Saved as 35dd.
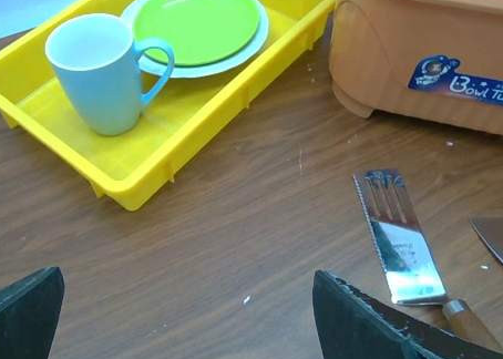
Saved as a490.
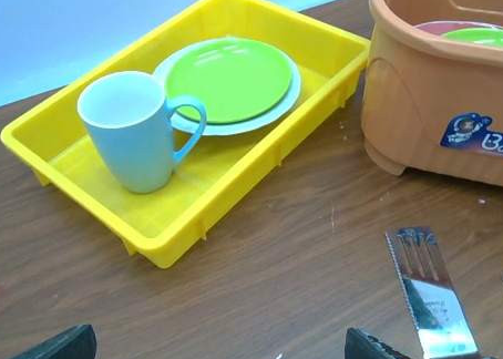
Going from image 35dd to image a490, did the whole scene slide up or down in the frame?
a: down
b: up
a

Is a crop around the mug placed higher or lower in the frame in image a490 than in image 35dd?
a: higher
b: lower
b

